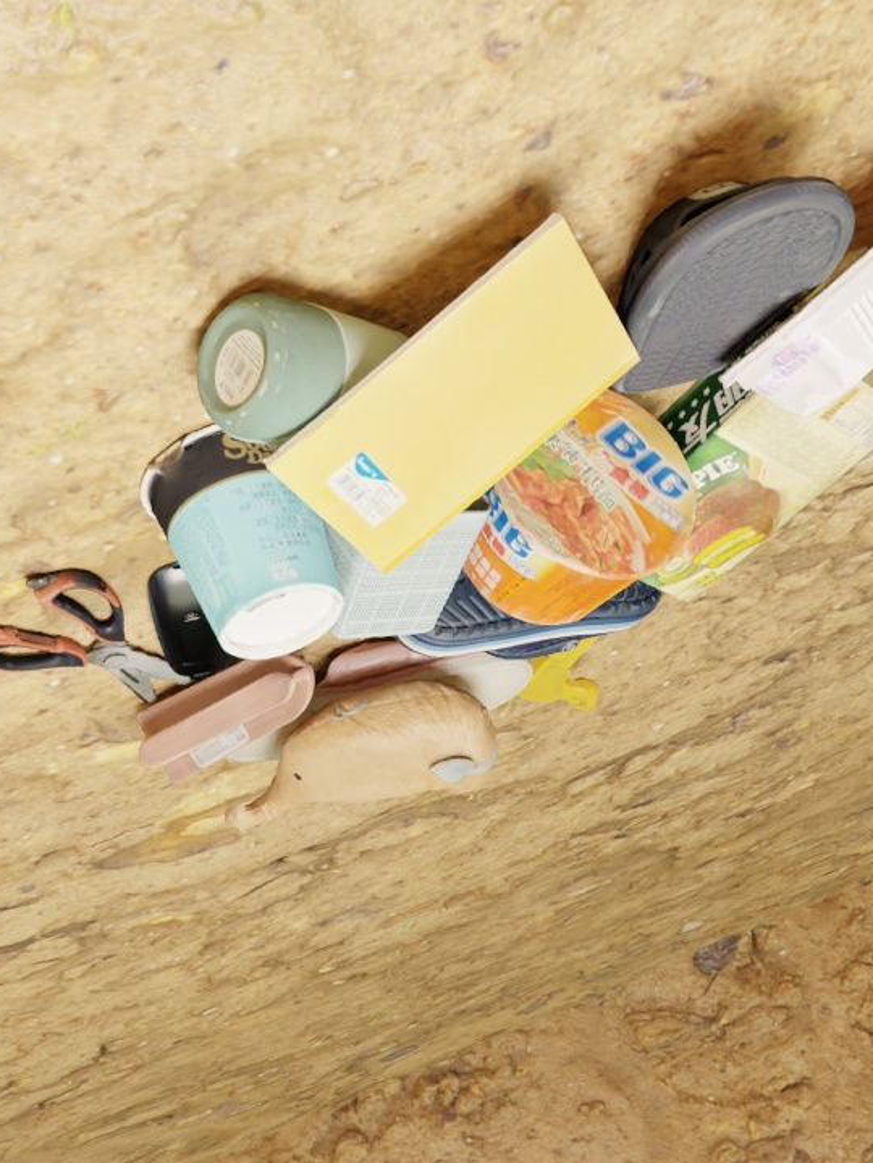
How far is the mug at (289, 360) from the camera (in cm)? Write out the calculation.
Opposite edges: (224, 434), (360, 318)
True size across the view ≈ 10.1 cm
Apparent size = √((360 − 224)² + (434 − 318)²) = 179 px
Focal length ≈ 1480 px
Distance from the camera = focal length × true size / apparent size = 1480 × 10.1 / 179 = 83.5 cm
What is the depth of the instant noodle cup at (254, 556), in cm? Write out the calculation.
Opposite edges: (187, 433), (305, 646)
True size across the view ≈ 15.1 cm
Apparent size = √((305 − 187)² + (646 − 433)²) = 244 px
Distance from the camera = focal length × true size / apparent size = 1480 × 15.1 / 244 = 91.6 cm
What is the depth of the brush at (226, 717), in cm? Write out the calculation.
Opposite edges: (139, 755), (313, 668)
True size across the view ≈ 15.0 cm
Apparent size = √((313 − 139)² + (755 − 668)²) = 195 px
Distance from the camera = focal length × true size / apparent size = 1480 × 15.0 / 195 = 113.8 cm
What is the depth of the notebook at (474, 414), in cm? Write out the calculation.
Opposite edges: (318, 516), (597, 277)
True size across the view ≈ 21.0 cm
Apparent size = √((597 − 318)² + (516 − 277)²) = 367 px
Distance from the camera = focal length × true size / apparent size = 1480 × 21.0 / 367 = 84.7 cm
